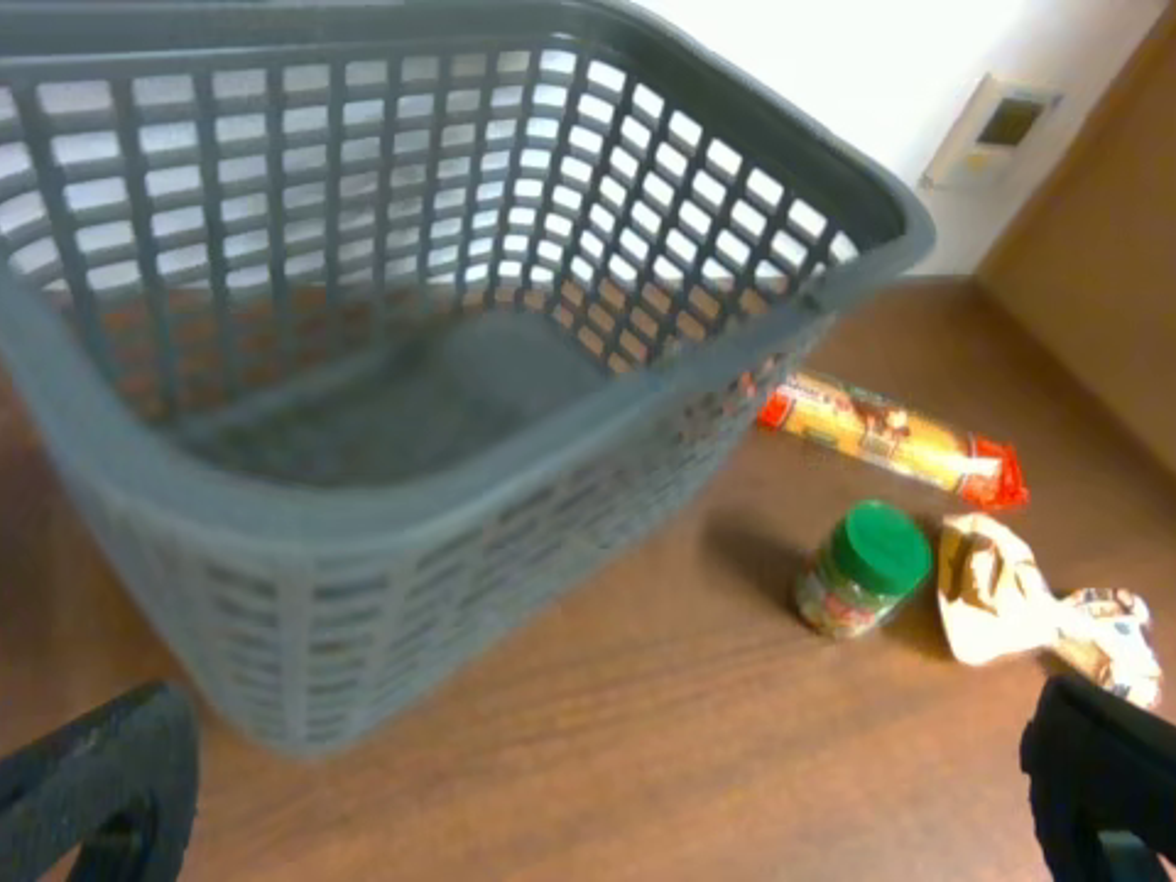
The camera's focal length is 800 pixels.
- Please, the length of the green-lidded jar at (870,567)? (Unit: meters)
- 0.101 m.
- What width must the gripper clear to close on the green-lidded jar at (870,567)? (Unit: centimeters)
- 6.2 cm.
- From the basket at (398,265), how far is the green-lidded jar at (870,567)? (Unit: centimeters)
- 38.4 cm.
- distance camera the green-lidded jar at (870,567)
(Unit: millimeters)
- 527 mm.
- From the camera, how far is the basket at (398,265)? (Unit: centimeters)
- 55.8 cm.
